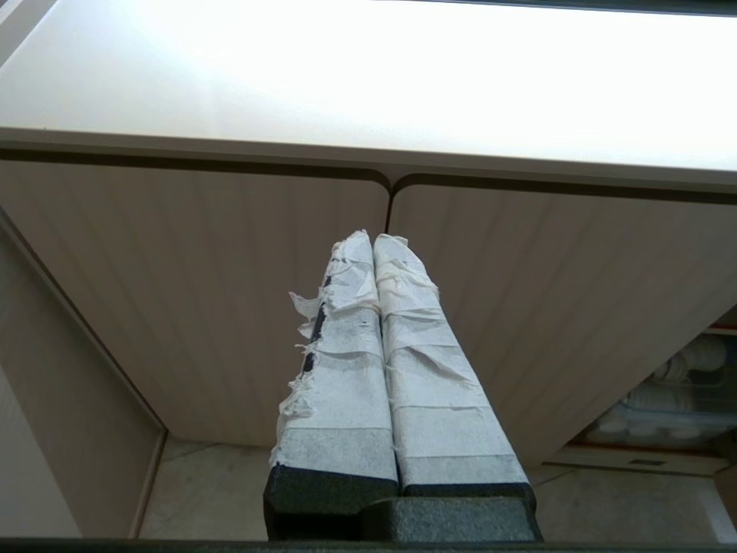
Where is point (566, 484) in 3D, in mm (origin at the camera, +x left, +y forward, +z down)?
(-469, 1213, 494)

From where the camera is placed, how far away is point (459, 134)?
0.461 metres

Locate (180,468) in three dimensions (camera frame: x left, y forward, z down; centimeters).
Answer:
(45.0, 115.4, 46.1)

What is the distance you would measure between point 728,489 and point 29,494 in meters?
1.369

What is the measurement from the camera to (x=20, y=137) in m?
0.437

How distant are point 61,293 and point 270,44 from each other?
45.2 cm

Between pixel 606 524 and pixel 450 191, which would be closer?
pixel 450 191

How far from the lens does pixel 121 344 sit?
2.524ft

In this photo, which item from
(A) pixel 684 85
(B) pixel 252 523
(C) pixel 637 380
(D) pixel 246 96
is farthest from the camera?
(B) pixel 252 523

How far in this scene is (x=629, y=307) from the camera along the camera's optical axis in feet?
2.054

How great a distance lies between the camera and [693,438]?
3.699 ft

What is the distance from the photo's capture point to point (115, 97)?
1.511ft

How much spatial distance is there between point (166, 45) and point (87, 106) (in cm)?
11.9

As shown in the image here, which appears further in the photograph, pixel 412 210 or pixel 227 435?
pixel 227 435

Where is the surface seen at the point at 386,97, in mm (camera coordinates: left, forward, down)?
(-16, 487, -173)

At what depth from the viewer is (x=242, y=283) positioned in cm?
61.7

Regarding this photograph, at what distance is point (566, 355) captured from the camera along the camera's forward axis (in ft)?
2.402

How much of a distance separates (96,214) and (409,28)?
1.319 feet

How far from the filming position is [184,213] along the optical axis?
1.682 feet

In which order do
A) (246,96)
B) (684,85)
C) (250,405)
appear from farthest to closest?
(250,405) → (684,85) → (246,96)

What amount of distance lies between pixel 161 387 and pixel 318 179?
2.082 ft

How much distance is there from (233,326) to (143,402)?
1.487 ft

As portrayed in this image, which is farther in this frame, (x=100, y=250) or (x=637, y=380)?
(x=637, y=380)
